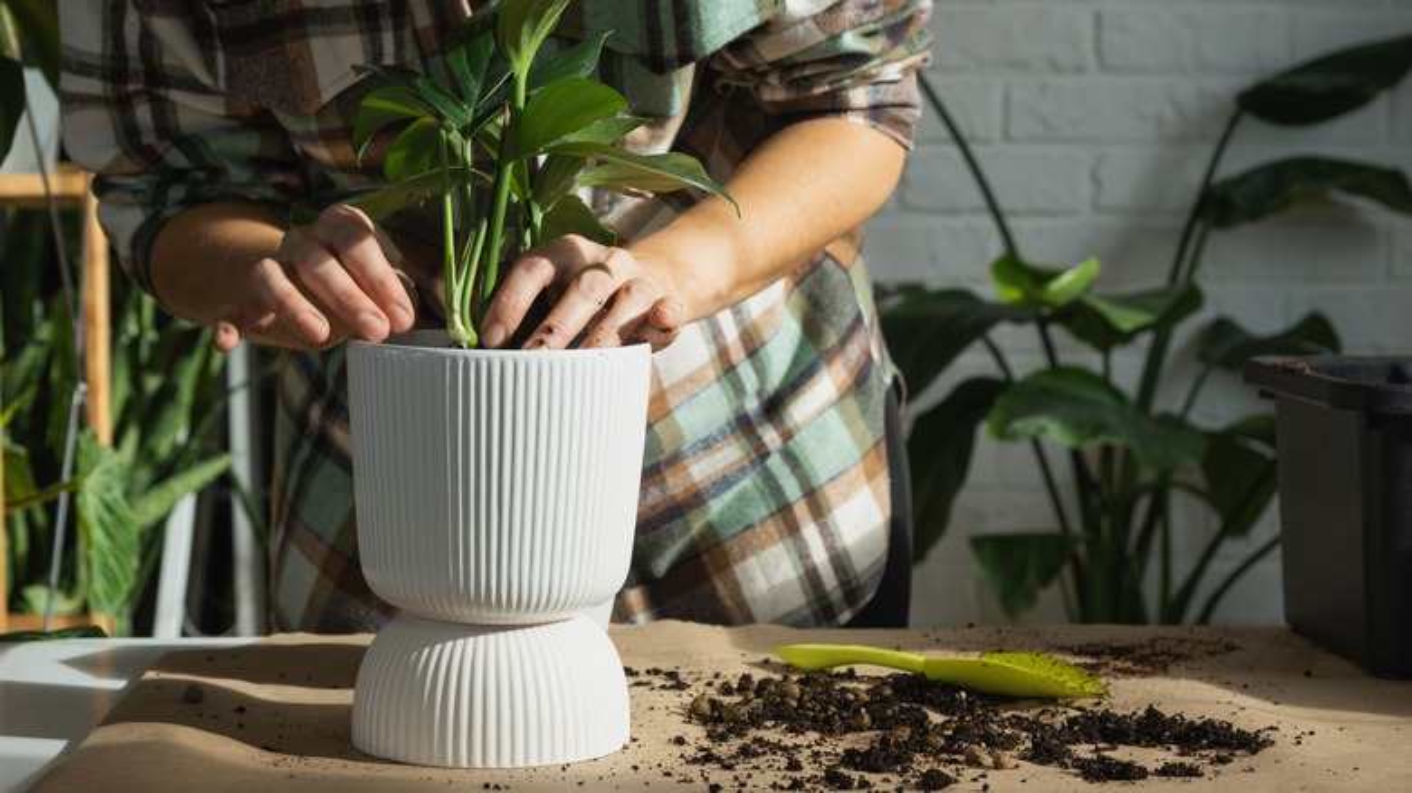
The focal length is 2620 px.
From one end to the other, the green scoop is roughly 0.20 metres.
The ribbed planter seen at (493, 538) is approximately 0.15 metres in width.
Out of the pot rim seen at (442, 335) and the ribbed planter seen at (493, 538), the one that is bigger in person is the ribbed planter.
